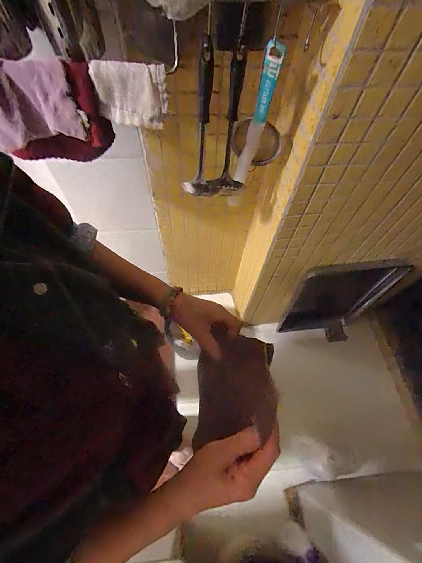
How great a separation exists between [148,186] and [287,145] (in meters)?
0.416

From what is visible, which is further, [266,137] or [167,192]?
[167,192]

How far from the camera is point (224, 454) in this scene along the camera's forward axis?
28.1cm

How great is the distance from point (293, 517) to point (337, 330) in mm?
811

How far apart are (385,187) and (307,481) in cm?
113.8

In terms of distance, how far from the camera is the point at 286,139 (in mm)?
671

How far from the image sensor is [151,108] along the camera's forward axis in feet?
1.509

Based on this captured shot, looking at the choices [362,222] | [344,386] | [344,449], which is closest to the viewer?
[362,222]

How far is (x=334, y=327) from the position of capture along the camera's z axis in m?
1.388

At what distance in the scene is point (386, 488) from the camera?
1.014 metres

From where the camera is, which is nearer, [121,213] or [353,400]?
[121,213]

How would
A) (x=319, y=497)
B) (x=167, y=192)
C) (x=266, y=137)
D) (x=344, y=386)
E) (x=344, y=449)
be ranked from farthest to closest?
1. (x=344, y=386)
2. (x=344, y=449)
3. (x=319, y=497)
4. (x=167, y=192)
5. (x=266, y=137)

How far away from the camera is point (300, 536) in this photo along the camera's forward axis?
91.9 cm

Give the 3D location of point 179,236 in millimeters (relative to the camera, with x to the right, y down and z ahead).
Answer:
(-118, -169, 1018)

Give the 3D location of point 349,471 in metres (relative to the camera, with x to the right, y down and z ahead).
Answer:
(0.563, 0.772, 1.101)

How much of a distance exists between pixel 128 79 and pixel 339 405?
146.7 centimetres

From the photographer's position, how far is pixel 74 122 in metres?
0.459

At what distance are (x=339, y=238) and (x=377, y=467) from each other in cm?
93.8

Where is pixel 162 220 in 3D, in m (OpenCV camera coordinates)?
(-0.173, -0.215, 0.965)

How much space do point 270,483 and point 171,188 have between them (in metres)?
1.241

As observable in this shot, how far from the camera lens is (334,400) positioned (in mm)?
1321

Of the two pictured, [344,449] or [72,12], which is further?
[344,449]

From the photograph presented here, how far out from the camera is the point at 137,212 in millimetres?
937
